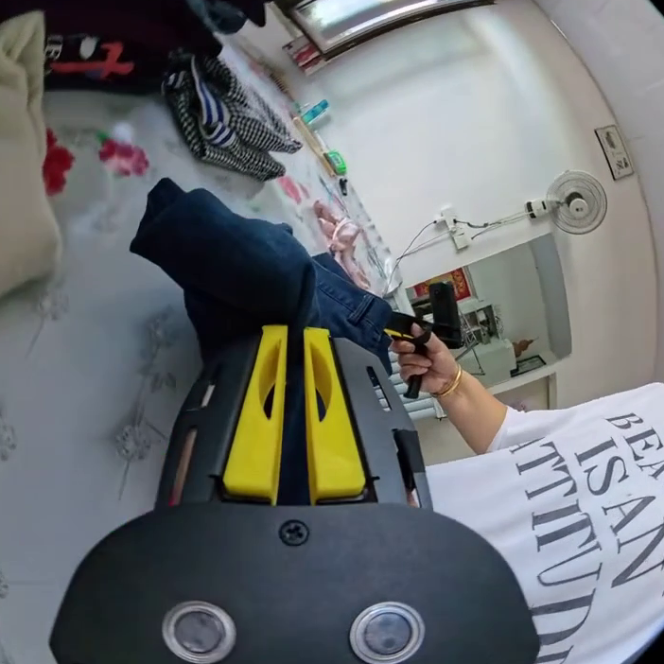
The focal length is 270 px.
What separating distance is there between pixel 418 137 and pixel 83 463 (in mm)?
2213

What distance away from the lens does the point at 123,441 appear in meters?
0.162

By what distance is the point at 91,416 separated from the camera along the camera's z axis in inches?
5.69

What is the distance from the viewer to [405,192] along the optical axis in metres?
1.738

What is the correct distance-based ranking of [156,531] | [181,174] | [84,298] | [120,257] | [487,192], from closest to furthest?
[156,531], [84,298], [120,257], [181,174], [487,192]

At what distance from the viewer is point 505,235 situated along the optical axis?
1602 millimetres

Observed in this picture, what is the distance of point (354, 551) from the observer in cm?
4.5

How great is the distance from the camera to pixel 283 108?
117.7cm

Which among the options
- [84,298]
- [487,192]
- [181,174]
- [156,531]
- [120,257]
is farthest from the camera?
[487,192]

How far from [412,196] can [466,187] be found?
396 mm

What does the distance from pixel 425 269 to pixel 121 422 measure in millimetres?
1993

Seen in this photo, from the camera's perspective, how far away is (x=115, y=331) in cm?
18.6

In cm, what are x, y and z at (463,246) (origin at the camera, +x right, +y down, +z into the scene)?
(94.6, -59.4, 172.0)

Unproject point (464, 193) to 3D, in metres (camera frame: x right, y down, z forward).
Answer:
(0.951, -0.948, 1.599)

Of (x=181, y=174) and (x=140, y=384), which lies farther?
(x=181, y=174)

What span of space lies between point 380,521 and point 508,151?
2234 millimetres

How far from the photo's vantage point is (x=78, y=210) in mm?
167

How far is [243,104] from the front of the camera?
0.368 meters

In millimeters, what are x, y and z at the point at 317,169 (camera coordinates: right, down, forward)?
(-60, -859, 1259)

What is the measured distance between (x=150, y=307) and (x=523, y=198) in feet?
7.151

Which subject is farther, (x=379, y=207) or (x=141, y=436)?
(x=379, y=207)

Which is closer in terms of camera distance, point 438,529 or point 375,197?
point 438,529

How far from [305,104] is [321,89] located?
7.69 inches
